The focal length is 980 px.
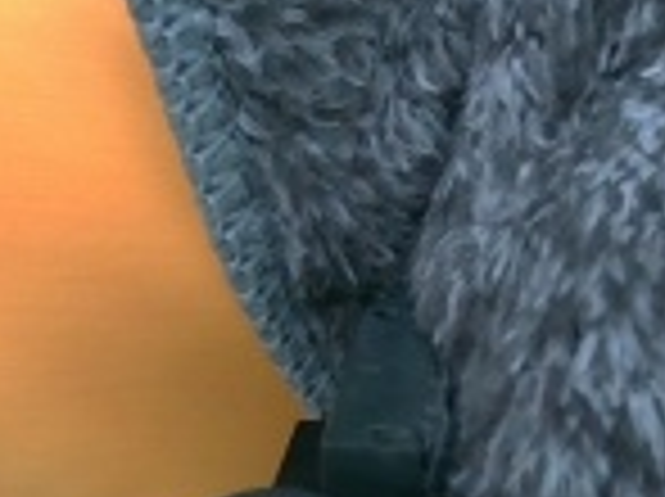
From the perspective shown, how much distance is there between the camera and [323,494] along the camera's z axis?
3.01 inches

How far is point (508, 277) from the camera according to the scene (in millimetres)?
82

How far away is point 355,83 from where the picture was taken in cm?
9.8

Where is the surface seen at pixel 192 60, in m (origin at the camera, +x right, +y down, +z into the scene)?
(-0.012, -0.017, 0.095)

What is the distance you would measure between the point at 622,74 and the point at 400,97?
0.87 inches

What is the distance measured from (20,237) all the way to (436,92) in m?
0.041

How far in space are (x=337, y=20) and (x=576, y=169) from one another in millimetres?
29

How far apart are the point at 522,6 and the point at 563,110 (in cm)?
1.1

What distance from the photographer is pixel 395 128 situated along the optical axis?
3.86 inches

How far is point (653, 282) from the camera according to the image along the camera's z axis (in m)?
0.075

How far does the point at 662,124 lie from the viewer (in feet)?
0.270

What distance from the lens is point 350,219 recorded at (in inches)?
3.86

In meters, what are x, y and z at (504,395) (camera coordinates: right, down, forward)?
(0.014, 0.012, 0.076)

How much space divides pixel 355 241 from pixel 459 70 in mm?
20

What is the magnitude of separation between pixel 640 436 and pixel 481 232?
0.082 ft

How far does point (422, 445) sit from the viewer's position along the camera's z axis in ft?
0.249

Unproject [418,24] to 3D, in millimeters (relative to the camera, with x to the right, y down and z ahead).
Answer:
(9, -22, 99)

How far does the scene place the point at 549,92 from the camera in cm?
9.1
